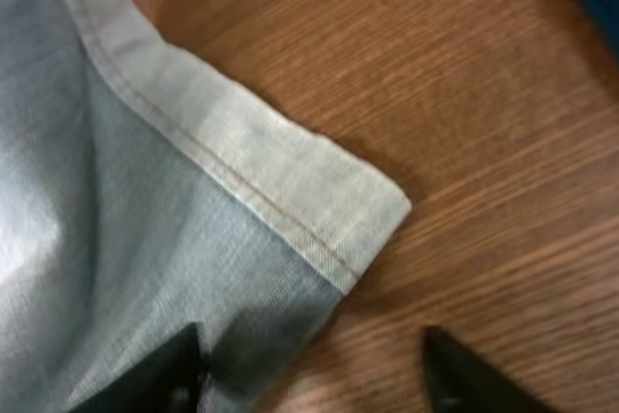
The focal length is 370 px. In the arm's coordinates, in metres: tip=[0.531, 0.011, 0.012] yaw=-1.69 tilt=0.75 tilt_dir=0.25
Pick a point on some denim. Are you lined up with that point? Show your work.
Denim: pixel (165, 212)
Spot straight below the gripper: (341, 335)
Error right in the picture ≈ -0.063 m
Error up in the picture ≈ 0.041 m
Picture right, in the arm's axes = (cos(yaw), sin(yaw)) = (cos(-1.69), sin(-1.69)) = (-0.119, -0.993)
Picture up, in the arm's axes = (-sin(yaw), cos(yaw)) = (0.993, -0.119)
Move = error right × picture right + error up × picture up = -0.063 × (-0.119, -0.993) + 0.041 × (0.993, -0.119) = (0.048, 0.058) m
Goal = tip + move = (0.531, 0.011) + (0.048, 0.058) = (0.579, 0.069) m
Length of the move = √(0.048² + 0.058²) = 0.075 m
Lined up (within 0.02 m)? 0.075 ≥ 0.02, so no
